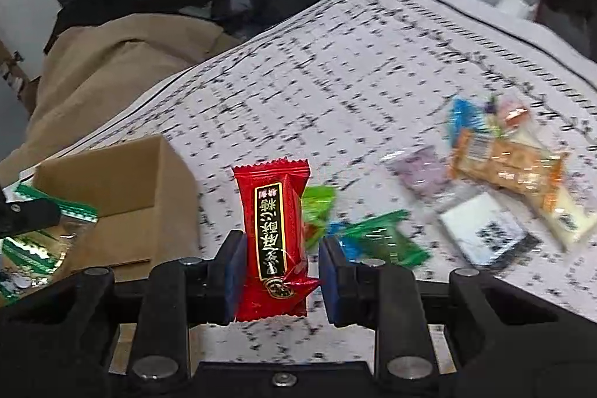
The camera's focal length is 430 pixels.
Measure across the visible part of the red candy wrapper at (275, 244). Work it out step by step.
Actual span ~ 5.2 cm
Endpoints: (274, 161), (277, 315)
Span in pixels = sqrt((277 - 274)**2 + (315 - 161)**2) = 154 px
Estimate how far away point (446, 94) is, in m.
0.44
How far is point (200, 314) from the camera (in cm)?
8.9
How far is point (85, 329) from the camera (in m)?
0.07
